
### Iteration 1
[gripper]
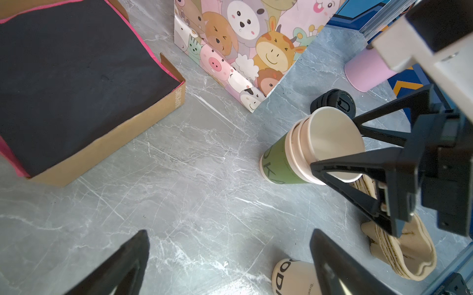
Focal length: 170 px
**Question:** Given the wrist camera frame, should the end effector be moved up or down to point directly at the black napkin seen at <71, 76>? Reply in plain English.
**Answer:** Camera frame says up.


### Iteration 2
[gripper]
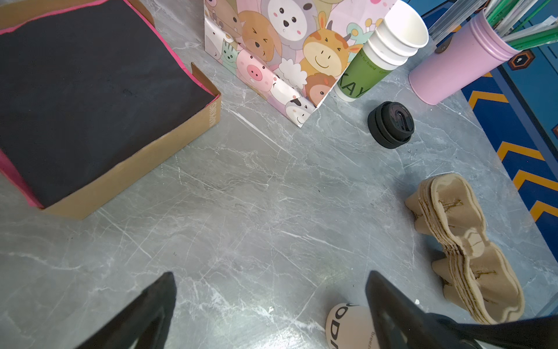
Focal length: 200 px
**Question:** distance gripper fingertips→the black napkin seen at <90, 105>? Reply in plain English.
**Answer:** approx 10.4 inches


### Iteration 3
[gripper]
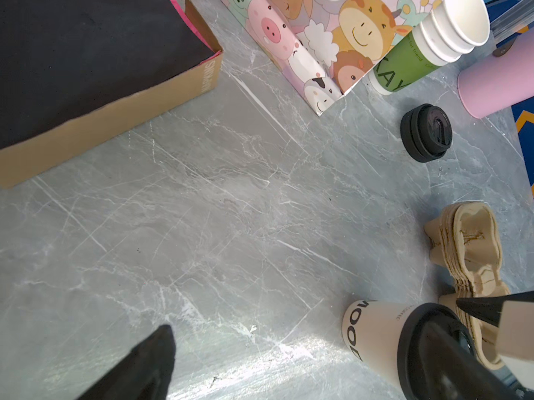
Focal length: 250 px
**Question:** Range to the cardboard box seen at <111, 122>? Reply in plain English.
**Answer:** Estimated at 8.5 inches.

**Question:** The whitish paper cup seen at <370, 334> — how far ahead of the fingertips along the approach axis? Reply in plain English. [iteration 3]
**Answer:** Roughly 4.6 inches.

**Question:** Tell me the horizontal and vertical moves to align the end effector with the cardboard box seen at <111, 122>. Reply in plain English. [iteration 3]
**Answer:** Roughly 6.3 inches left and 1.7 inches up.

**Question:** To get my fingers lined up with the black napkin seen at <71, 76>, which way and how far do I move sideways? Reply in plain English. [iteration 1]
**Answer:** Approximately 8.2 inches left.

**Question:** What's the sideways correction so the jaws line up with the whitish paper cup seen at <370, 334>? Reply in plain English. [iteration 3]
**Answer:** Estimate: 3.0 inches right.

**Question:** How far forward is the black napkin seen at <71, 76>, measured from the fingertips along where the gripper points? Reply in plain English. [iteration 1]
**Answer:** Approximately 6.7 inches.

